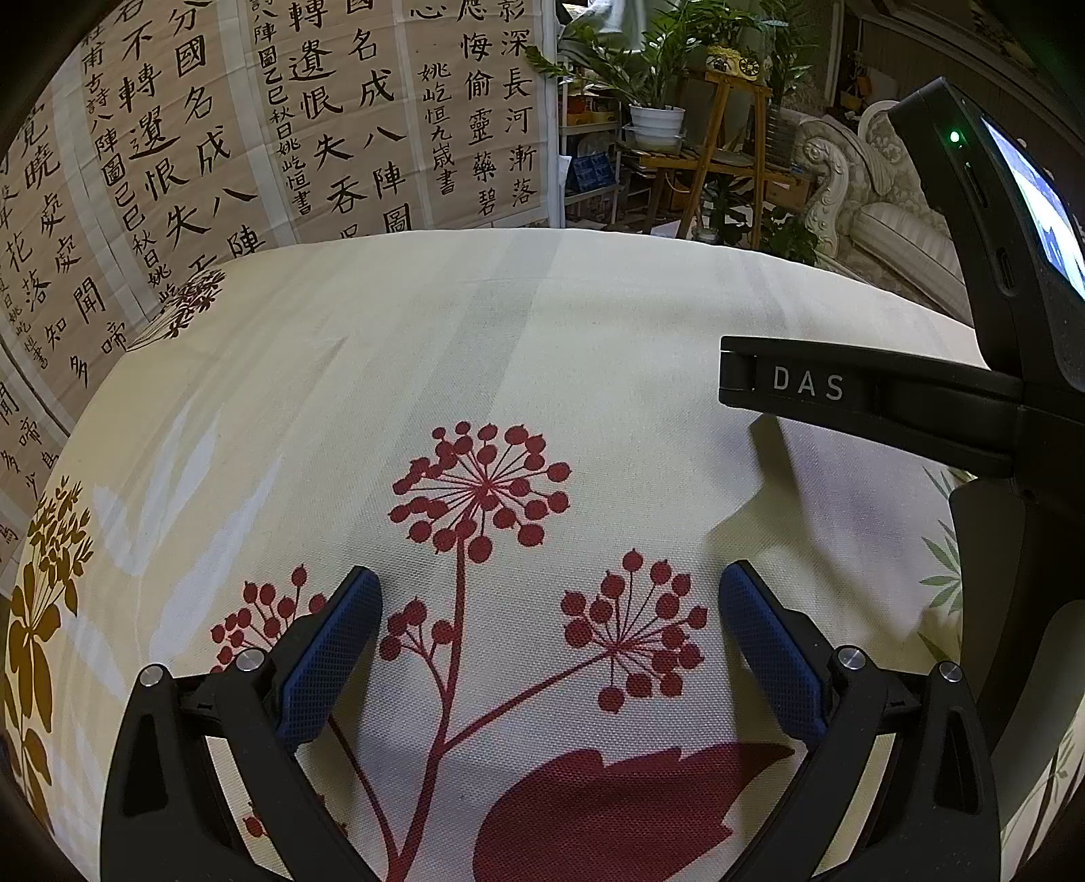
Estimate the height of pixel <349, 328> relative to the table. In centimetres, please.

0.0

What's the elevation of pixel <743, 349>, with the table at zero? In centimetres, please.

4.5

